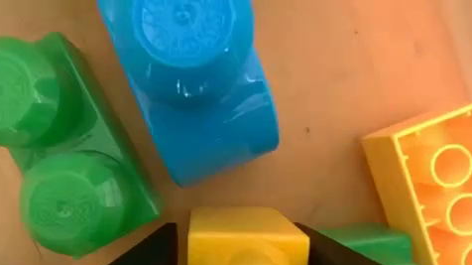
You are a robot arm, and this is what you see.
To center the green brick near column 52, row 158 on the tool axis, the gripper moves 47 millimeters to the left and 33 millimeters up.
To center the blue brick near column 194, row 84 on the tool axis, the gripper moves 12 millimeters to the left and 51 millimeters up.
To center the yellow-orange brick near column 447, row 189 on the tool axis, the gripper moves 66 millimeters to the right and 19 millimeters up.
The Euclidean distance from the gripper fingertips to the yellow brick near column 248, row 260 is 38 millimeters.
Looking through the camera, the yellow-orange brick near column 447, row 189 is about 98 millimeters away.
